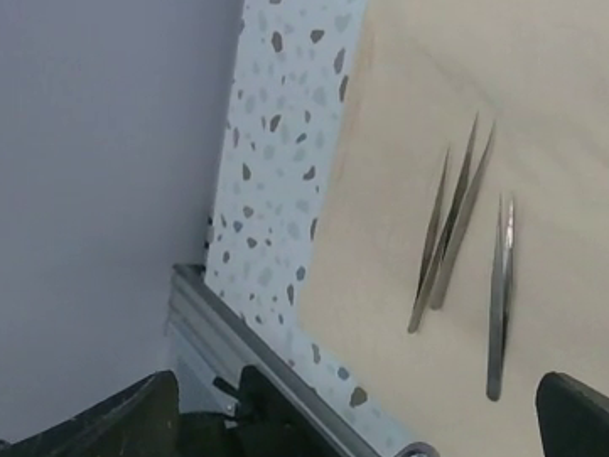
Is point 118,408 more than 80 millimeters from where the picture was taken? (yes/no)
Yes
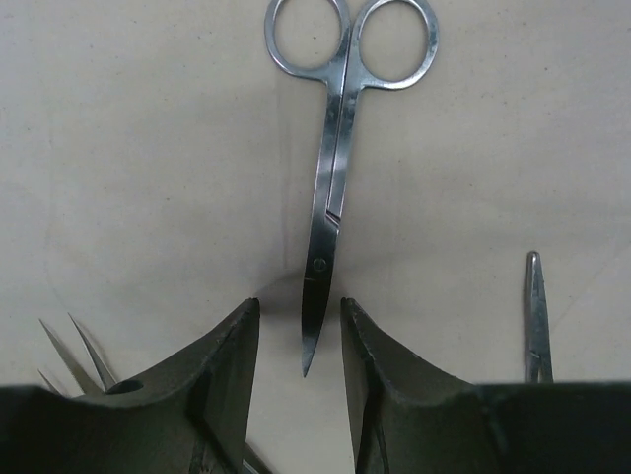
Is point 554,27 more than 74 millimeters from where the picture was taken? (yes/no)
Yes
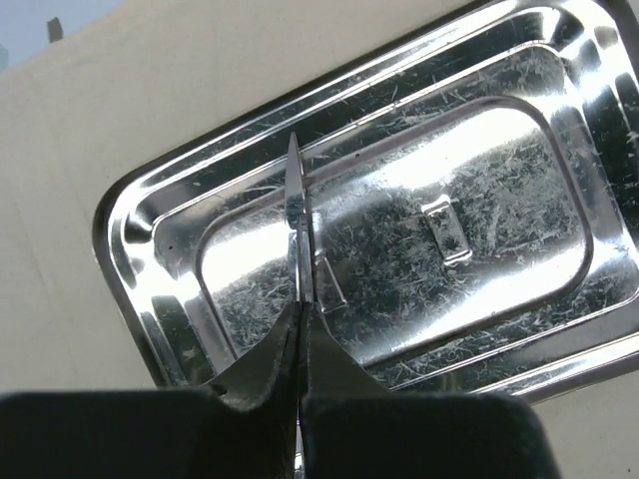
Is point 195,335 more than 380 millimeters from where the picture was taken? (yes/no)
No
